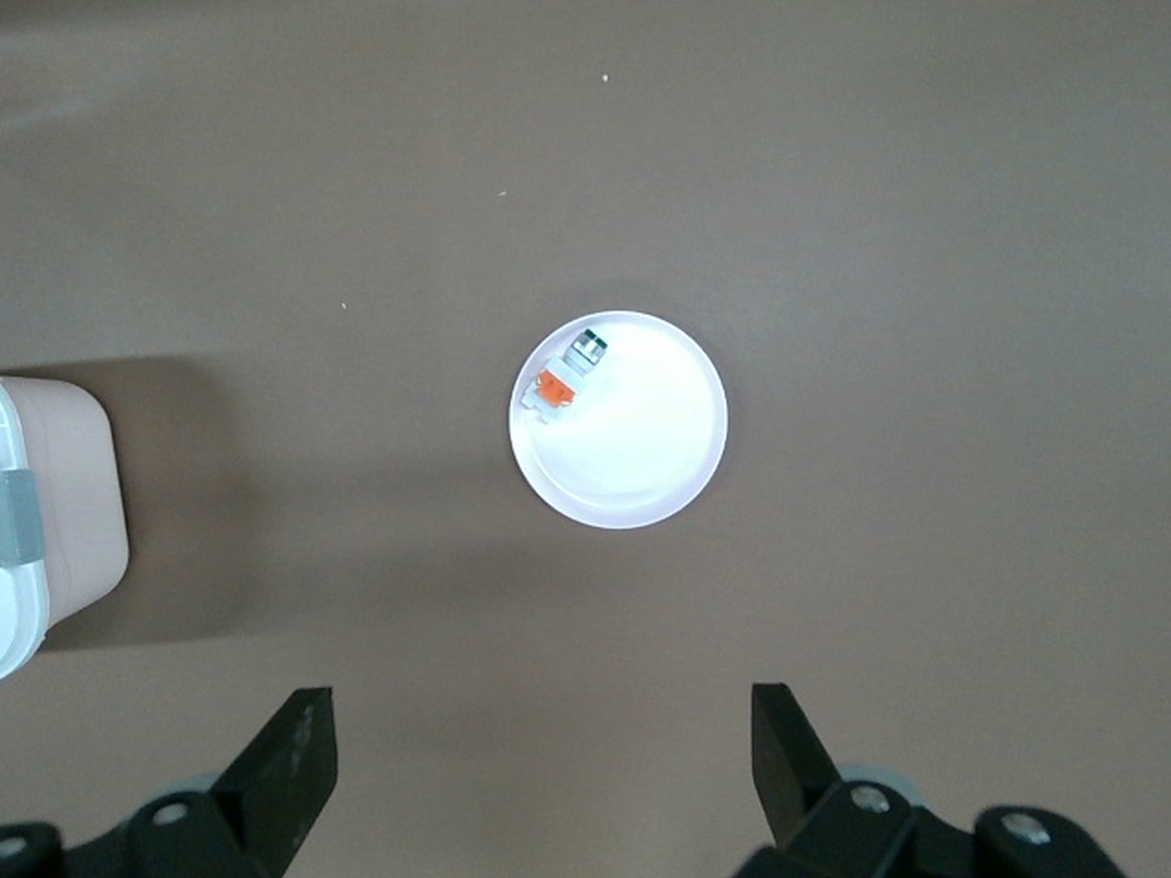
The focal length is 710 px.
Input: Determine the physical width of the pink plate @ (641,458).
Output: around 18.5 centimetres
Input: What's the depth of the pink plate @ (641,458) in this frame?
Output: around 61.5 centimetres
